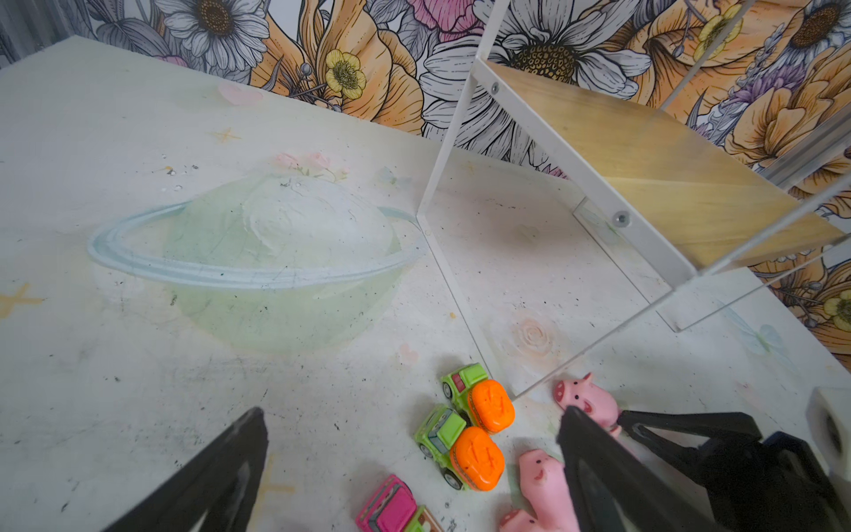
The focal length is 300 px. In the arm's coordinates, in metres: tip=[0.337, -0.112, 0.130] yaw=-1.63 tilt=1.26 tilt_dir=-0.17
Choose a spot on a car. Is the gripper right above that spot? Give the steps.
Car: pixel (480, 400)
Spot straight below the gripper: (349, 494)
Error right in the image ≈ 0.074 m
Error up in the image ≈ 0.044 m
Image right, in the arm's axes = (cos(yaw), sin(yaw)) = (cos(-1.63), sin(-1.63)) = (-0.059, -0.998)
Image up, in the arm's axes = (-sin(yaw), cos(yaw)) = (0.998, -0.059)
Move = error right × image right + error up × image up = 0.074 × (-0.059, -0.998) + 0.044 × (0.998, -0.059) = (0.040, -0.076) m
Goal = tip + move = (0.337, -0.112) + (0.040, -0.076) = (0.377, -0.188) m
Length of the move = √(0.040² + (-0.076)²) = 0.086 m
Lined up (within 0.02 m)? 0.086 ≥ 0.02, so no
